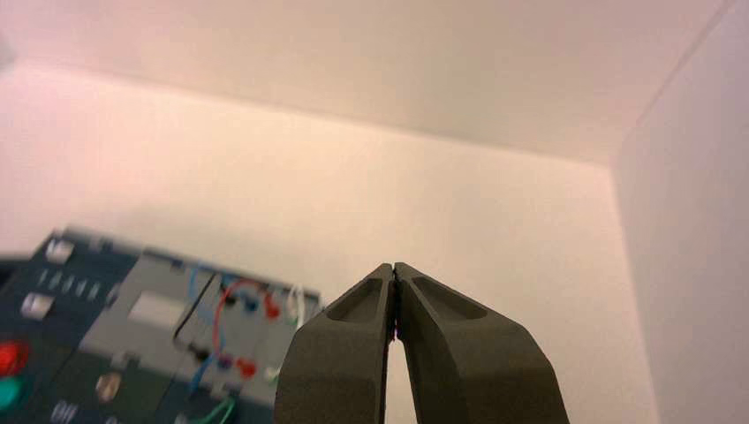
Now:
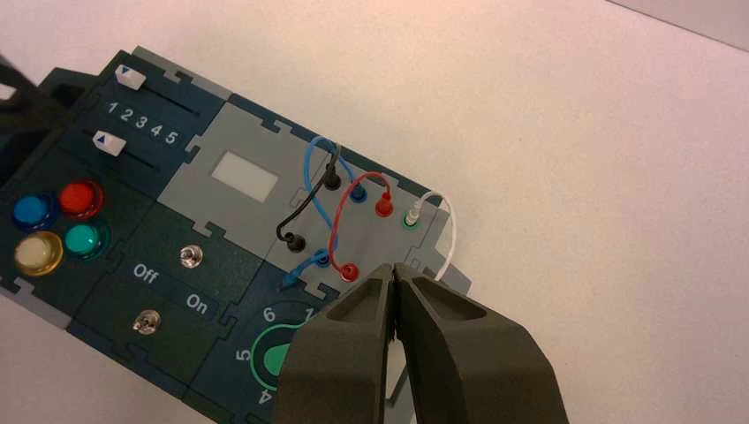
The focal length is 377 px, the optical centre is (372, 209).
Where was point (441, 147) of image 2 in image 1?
[331, 258]
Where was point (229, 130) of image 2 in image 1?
[144, 274]
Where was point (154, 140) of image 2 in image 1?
[78, 295]
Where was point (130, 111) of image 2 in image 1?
[58, 277]
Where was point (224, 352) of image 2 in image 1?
out of view
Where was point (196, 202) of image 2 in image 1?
[114, 339]
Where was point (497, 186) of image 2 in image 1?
hidden
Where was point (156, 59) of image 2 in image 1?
[85, 230]
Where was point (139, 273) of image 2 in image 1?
[56, 415]
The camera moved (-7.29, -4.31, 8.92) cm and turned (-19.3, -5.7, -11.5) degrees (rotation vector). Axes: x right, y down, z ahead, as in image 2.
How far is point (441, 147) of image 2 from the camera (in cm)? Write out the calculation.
In image 1: (331, 258)
Lens distortion: small
Without the rotation = (331, 258) rotated by (19.3, 5.7, 11.5) degrees = (372, 125)
Shift in x = 372 - 441 = -69 px
Pixels from centre = 372 - 372 = 0 px
Depth = (focal length * move right - pixels from centre * move ahead) / shift = (377 * (-7.29) - 0 * 8.92) / (-69) = (-2748.33 - 0) / (-69) = -2748.33 / (-69) = 39.8 cm
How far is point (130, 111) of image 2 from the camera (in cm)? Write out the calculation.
In image 1: (58, 277)
Lens distortion: small
Without the rotation = (58, 277) rotated by (19.3, 5.7, 11.5) degrees = (116, 92)
Shift in y = 92 - 111 = -19 px
Pixels from centre = 92 - 209 = -117 px
Depth = (focal length * move down - pixels from centre * move ahead) / shift = (377 * (-4.31) - (-117) * 8.92) / (-19) = (-1624.87 - (-1043.64)) / (-19) = -581.23 / (-19) = 30.6 cm
